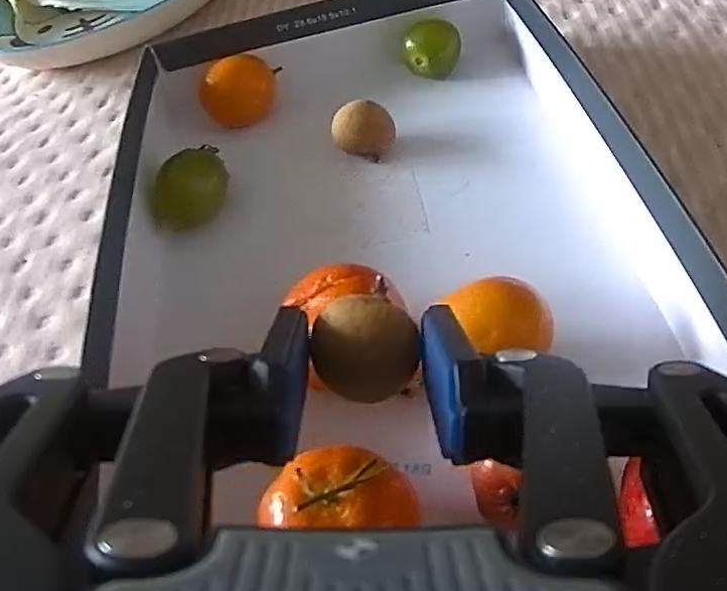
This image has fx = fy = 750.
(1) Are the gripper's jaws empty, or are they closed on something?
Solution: They are closed on a small round object.
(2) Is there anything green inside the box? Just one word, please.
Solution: Yes
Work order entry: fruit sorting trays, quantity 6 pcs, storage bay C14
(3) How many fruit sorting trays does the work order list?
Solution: 6 pcs
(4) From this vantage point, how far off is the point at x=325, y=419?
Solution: 0.220 m
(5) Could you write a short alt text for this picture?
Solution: A gripper holds a round brown fruit above a shallow white box scattered with colourful fruit.
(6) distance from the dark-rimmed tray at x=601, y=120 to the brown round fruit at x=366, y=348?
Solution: 0.152 m
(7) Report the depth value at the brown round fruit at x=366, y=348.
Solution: 0.131 m
